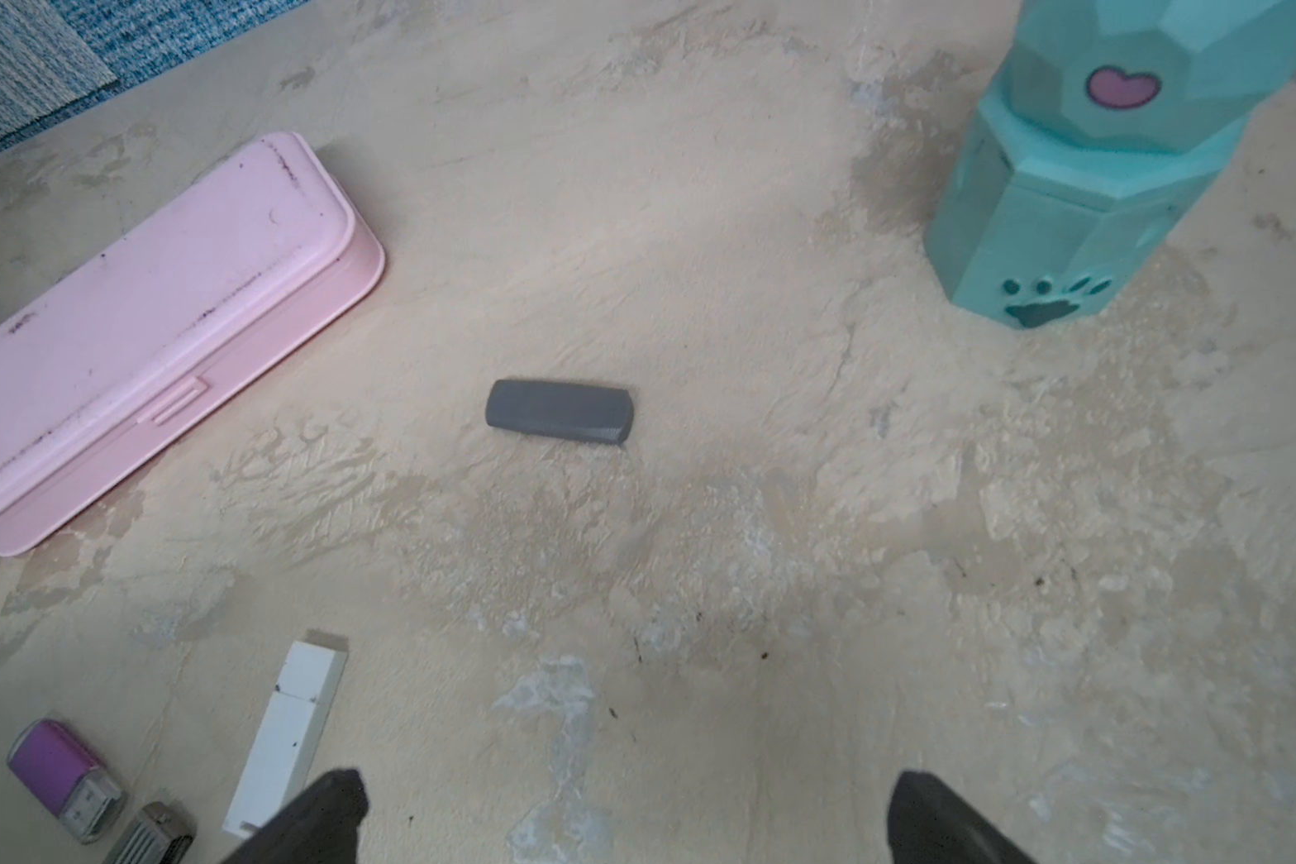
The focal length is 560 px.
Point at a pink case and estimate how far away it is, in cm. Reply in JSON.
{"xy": [103, 369], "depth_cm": 22.4}
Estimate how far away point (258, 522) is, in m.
0.222
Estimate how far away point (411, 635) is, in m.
0.193
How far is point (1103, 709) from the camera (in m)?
0.147
